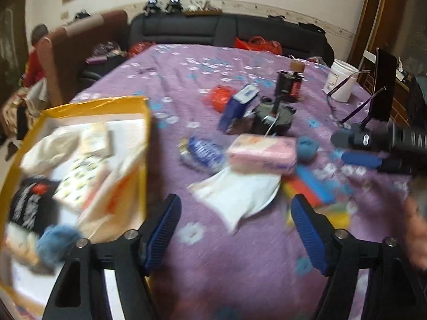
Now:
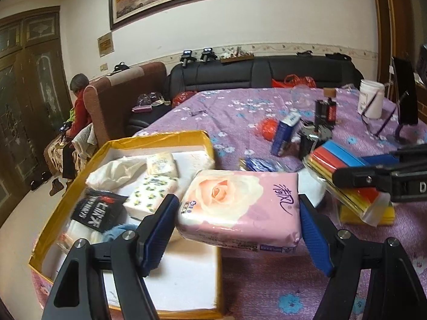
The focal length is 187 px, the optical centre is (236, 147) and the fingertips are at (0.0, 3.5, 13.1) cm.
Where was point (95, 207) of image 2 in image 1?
[27, 203]
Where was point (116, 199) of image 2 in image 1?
[50, 186]
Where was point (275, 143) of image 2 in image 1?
[224, 119]
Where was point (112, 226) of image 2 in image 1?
[45, 225]
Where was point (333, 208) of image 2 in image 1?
[281, 207]
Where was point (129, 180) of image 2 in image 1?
[63, 159]
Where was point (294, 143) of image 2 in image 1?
[247, 119]
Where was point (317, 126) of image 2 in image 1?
[276, 105]
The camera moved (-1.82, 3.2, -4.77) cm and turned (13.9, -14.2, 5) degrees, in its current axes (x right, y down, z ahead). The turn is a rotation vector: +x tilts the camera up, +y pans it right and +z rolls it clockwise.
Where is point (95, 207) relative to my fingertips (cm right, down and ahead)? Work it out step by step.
In image 1: (27, 203)
Lens distortion: too large to triangulate
Estimated depth ≈ 17.6 cm
Right of the camera ≈ -17.8 cm
Down from the camera ≈ 7.6 cm
Offset = (right, down, depth) - fingertips = (-17.8, 7.6, 17.6) - (0.0, 3.5, 13.1) = (-17.8, 4.1, 4.5) cm
Between the fingers? no
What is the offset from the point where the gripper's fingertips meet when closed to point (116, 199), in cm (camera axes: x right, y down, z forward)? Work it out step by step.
In image 1: (50, 186)
Lens distortion: too large to triangulate
Estimated depth ≈ 21.6 cm
Right of the camera ≈ -16.8 cm
Down from the camera ≈ 7.4 cm
Offset = (right, down, depth) - fingertips = (-16.8, 7.4, 21.6) - (0.0, 3.5, 13.1) = (-16.8, 3.9, 8.5) cm
Between the fingers? no
